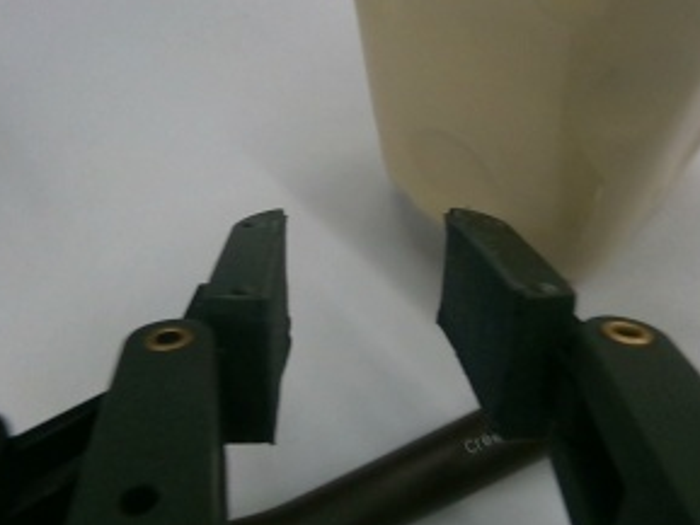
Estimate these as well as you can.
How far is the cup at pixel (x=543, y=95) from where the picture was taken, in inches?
Around 4.1 in.
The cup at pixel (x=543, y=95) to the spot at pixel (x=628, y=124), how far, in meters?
Around 0.018 m.
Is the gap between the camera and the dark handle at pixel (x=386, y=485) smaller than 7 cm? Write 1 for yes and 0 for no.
0
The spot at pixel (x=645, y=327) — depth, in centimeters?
Around 7.6 cm.
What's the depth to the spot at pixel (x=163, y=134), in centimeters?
Around 23.7 cm.
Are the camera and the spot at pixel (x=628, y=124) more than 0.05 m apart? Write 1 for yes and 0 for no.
1
